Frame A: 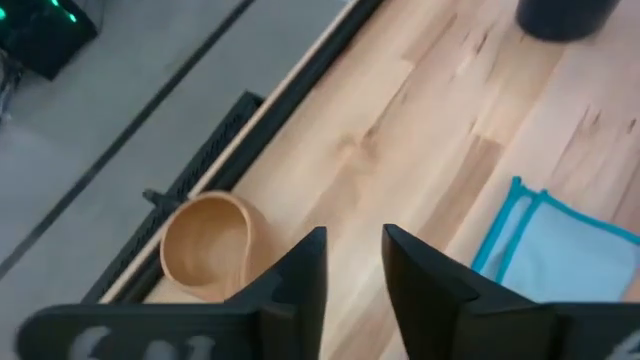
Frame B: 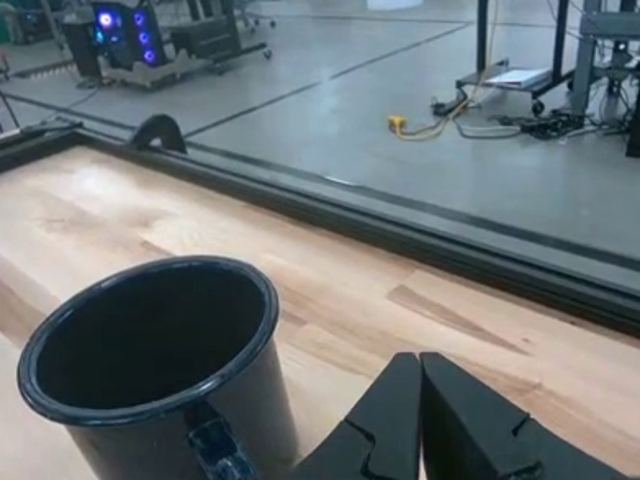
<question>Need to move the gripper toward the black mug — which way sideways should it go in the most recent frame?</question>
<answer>left</answer>
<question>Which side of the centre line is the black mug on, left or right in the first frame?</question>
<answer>right</answer>
